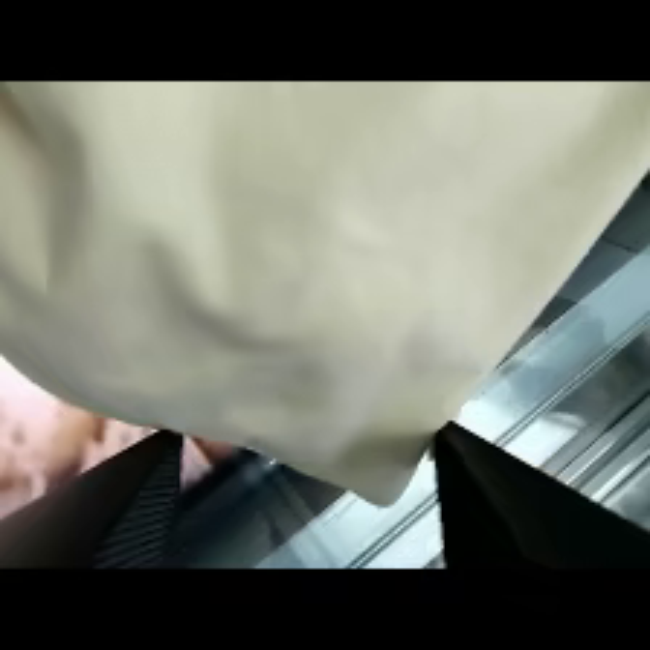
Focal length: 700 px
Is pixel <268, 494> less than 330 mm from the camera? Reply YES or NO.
YES
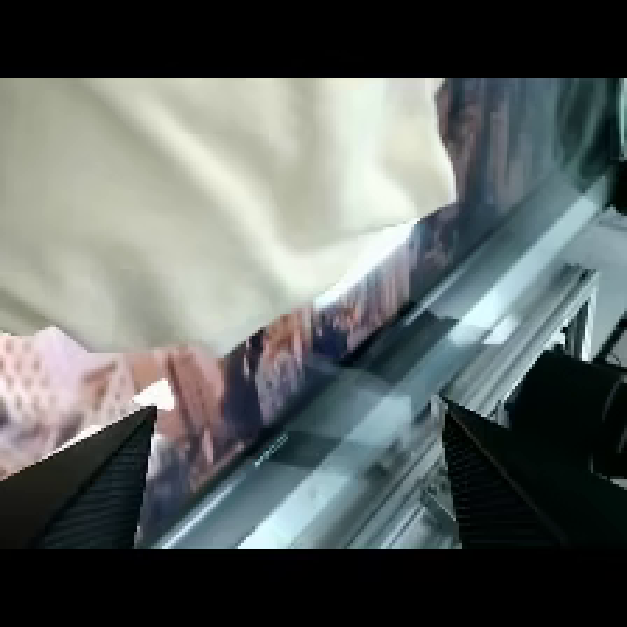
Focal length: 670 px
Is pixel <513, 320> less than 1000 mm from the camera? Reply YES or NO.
YES
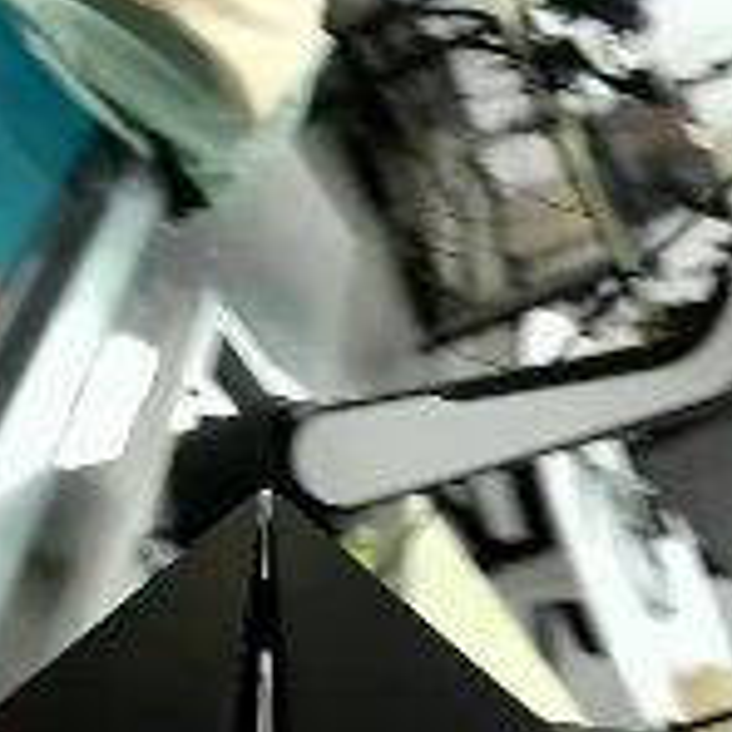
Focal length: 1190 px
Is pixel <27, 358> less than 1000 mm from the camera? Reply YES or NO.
YES
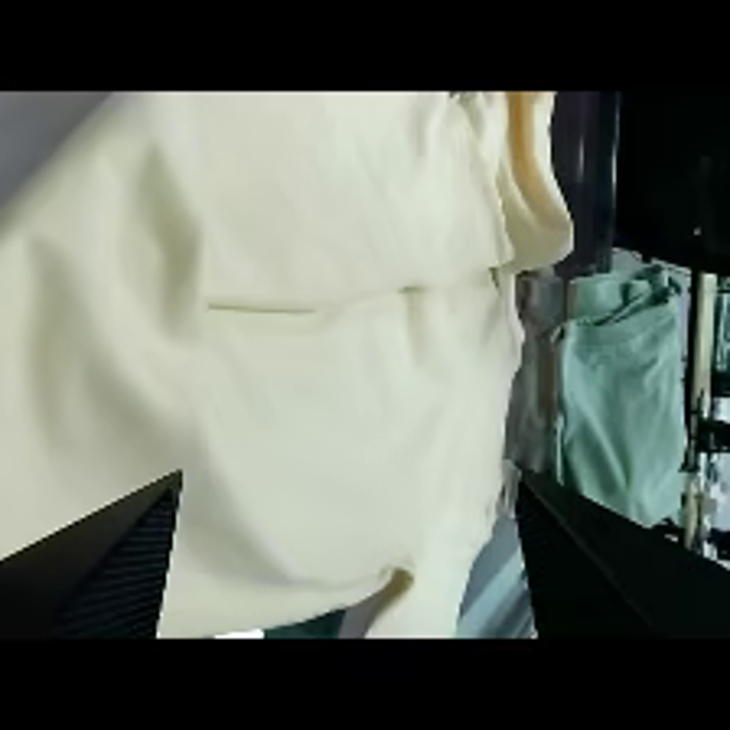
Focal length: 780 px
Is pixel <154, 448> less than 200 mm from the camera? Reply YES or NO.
NO
